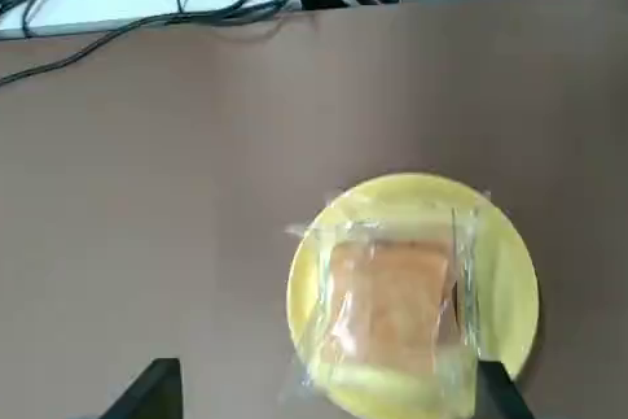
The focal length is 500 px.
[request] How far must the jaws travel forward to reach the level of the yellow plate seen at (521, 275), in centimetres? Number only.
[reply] 21.8
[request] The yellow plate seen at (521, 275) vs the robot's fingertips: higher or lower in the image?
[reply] higher
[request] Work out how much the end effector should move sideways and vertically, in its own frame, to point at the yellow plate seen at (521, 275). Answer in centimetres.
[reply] right: 12.6 / down: 3.0
